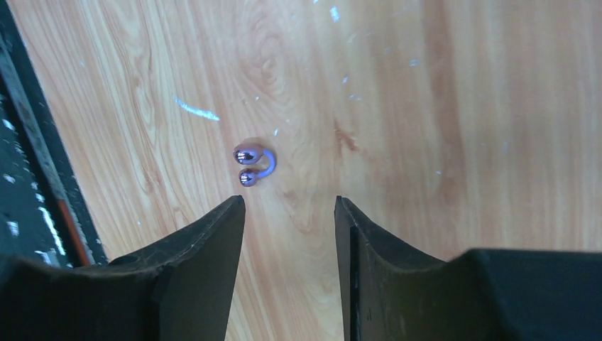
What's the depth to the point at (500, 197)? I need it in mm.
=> Approximately 190 mm.
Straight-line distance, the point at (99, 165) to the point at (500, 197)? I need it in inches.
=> Approximately 10.9 in.
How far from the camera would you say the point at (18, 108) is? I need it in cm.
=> Approximately 22.9 cm.
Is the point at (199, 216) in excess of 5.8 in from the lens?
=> Yes.
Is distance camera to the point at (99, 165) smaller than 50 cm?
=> Yes.
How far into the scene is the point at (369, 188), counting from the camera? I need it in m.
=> Approximately 0.201 m.
